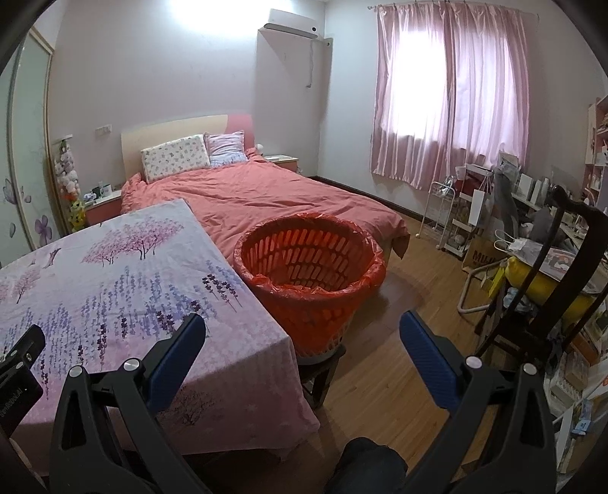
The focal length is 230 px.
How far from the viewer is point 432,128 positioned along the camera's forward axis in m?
1.857

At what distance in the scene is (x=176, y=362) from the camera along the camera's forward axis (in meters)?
0.075

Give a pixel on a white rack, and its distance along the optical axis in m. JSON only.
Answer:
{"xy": [440, 212], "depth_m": 2.096}

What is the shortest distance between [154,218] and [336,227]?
0.452 m

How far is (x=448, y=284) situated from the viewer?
1454 mm

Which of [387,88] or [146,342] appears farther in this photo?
[387,88]

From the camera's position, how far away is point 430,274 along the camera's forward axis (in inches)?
61.76

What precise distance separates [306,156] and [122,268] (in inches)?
125.05

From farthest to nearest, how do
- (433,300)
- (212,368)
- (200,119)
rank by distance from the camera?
(200,119) > (433,300) > (212,368)

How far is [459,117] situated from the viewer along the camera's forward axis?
1.585m

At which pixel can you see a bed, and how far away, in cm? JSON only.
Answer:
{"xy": [266, 197], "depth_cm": 139.6}

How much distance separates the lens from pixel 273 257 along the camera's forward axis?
0.541 meters

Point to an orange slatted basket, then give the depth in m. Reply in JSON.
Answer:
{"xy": [309, 277], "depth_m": 0.604}

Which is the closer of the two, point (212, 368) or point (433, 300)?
point (212, 368)

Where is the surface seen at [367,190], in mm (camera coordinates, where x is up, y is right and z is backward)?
(728, 805, -2866)

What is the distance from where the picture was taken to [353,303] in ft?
1.095

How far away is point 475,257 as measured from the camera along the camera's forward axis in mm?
1489

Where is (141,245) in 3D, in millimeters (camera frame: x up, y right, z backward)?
(5, -329, -390)

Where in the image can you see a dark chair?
[562, 266]

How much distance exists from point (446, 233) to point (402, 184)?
82.9 centimetres

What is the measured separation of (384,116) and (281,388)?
8.981 feet
